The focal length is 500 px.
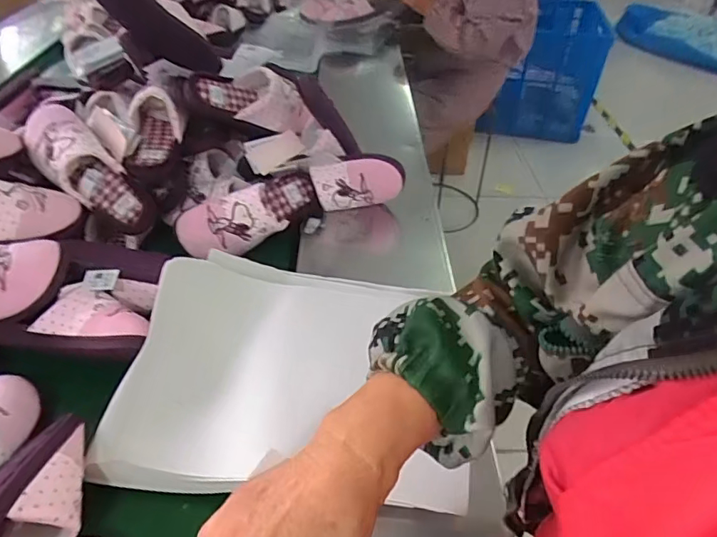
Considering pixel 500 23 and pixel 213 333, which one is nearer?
pixel 213 333

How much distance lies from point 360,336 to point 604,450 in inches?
18.08

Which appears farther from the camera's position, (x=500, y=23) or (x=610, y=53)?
(x=610, y=53)

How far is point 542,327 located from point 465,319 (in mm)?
47

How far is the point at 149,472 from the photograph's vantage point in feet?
1.730

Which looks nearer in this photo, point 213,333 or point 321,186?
point 213,333

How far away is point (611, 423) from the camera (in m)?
0.211

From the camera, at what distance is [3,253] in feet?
1.988

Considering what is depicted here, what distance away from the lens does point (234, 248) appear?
78.4cm

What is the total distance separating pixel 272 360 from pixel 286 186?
336 mm

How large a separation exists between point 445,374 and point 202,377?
394 mm

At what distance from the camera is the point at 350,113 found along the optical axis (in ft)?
5.627

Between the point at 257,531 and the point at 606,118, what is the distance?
8.977 feet

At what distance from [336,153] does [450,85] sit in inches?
34.48

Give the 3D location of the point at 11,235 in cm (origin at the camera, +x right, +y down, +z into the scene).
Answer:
(-45.1, -4.3, 65.4)

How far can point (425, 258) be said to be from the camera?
3.057 ft

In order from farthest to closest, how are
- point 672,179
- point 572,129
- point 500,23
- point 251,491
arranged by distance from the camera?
point 572,129, point 500,23, point 251,491, point 672,179

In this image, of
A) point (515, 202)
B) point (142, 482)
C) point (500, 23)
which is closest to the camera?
point (142, 482)

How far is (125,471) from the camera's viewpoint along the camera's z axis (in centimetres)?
52.7

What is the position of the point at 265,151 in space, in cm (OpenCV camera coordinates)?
(-15.7, -19.8, 85.0)

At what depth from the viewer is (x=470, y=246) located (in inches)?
84.71

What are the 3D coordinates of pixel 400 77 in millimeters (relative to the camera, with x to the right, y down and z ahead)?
(132, -592, 1565)

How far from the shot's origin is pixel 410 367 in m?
0.296
